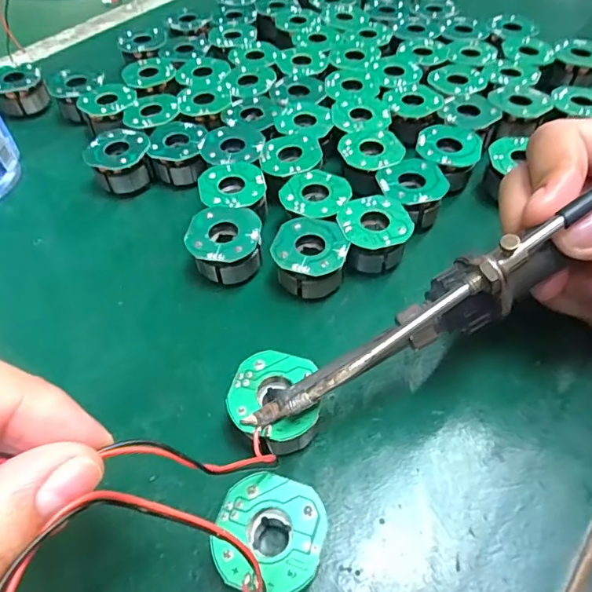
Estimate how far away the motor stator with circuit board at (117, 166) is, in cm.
25.2
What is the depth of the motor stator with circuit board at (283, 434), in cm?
16.5
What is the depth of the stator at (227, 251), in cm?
21.3
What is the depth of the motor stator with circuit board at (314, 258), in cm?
20.8
